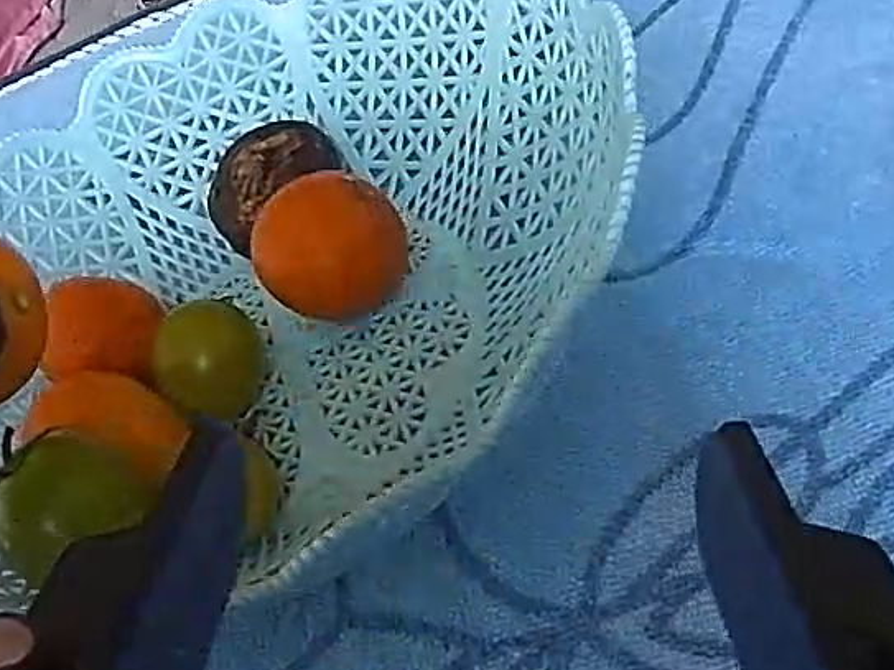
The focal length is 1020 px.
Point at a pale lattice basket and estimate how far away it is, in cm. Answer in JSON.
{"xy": [488, 99], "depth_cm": 27.7}
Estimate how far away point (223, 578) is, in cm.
10.9
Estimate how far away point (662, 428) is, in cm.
20.7
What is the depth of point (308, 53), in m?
0.313
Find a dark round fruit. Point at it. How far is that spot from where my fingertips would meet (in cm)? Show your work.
Where the fingertips would meet: pixel (470, 474), depth ≈ 12.9 cm
Dark round fruit: pixel (241, 173), depth ≈ 28.5 cm
Forward = object depth - fingertip depth = 28.5 - 12.9 = 15.6 cm
Right of the fingertips ≈ -6.4 cm
Down from the fingertips ≈ -4.3 cm
Straight-line distance = √(forward² + right² + down²) = √(15.6² + (-6.4)² + (-4.3)²) = 17.4 cm
